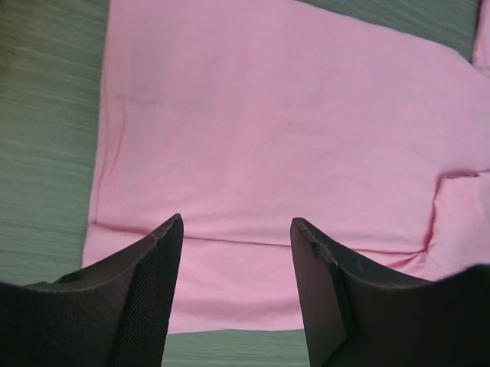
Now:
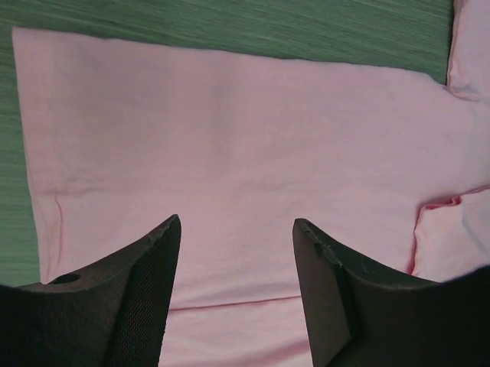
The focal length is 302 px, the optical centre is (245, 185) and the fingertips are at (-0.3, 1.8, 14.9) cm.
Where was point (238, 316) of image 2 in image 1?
[266, 257]
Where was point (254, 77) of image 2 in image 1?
[309, 26]
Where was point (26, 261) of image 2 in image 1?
[85, 163]
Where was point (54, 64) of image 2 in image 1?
out of view
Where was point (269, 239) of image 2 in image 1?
[303, 183]
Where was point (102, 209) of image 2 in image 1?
[160, 123]
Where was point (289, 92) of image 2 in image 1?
[337, 46]
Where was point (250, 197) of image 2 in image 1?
[292, 137]
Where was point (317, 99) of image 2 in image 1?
[360, 56]
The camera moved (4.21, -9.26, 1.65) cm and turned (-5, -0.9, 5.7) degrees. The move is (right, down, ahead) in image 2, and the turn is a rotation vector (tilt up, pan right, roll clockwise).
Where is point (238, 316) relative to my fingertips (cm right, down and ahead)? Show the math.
Match in image 1: (266, 257)
Lens distortion: small
Corrected for the turn = (266, 257) rotated by (5, 0.9, -5.7) degrees = (276, 227)
Parallax in y = 227 - 316 = -89 px
Pixels from centre = 227 - 185 = 42 px
Depth = (focal length * move down - pixels from centre * move ahead) / parallax = (302 * (-9.26) - 42 * 1.65) / (-89) = (-2796.52 - 69.3) / (-89) = -2865.82 / (-89) = 32.2 cm
Right of the camera = (x - centre x) * depth / focal length = (238 - 245) * 32.2 / 302 = -0.7 cm
Down from the camera = (y - centre y) * depth / focal length = (316 - 185) * 32.2 / 302 = 14.0 cm
Offset = (right, down, depth) - fingertips = (-0.7, 14.0, 32.2) - (-0.3, 1.8, 14.9) = (-0.4, 12.2, 17.3) cm
Would the fingertips close on that exact spot? no
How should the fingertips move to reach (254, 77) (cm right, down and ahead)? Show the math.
Match in image 1: (309, 26)
Lens distortion: small
Corrected for the turn = (309, 26) rotated by (5, 0.9, -5.7) degrees = (299, -16)
Parallax in y = -16 - 77 = -93 px
Pixels from centre = -16 - 185 = -201 px
Depth = (focal length * move down - pixels from centre * move ahead) / parallax = (302 * (-9.26) - (-201) * 1.65) / (-93) = (-2796.52 - (-331.65)) / (-93) = -2464.87 / (-93) = 26.5 cm
Right of the camera = (x - centre x) * depth / focal length = (254 - 245) * 26.5 / 302 = 0.8 cm
Down from the camera = (y - centre y) * depth / focal length = (77 - 185) * 26.5 / 302 = -9.5 cm
Offset = (right, down, depth) - fingertips = (0.8, -9.5, 26.5) - (-0.3, 1.8, 14.9) = (1.1, -11.3, 11.6) cm
Would the fingertips close on that exact spot? no
